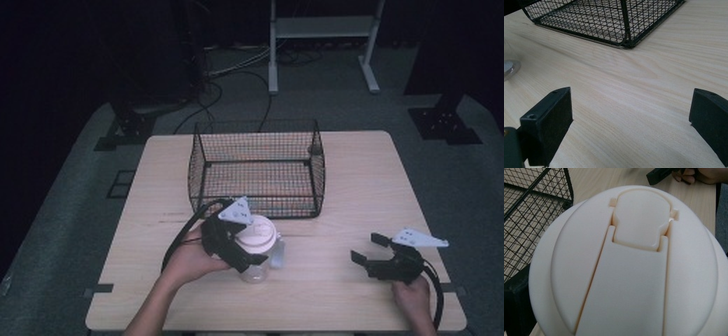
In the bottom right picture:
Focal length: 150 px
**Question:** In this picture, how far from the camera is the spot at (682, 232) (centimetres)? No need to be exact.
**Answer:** 7 centimetres

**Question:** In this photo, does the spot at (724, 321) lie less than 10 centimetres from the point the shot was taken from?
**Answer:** yes

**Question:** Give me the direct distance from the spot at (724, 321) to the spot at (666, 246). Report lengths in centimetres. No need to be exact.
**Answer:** 4 centimetres

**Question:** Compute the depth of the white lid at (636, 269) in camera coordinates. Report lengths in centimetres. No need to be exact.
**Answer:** 6 centimetres

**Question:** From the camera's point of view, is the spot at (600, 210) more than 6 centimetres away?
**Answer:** yes

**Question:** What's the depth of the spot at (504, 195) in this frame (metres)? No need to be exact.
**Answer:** 0.30 metres

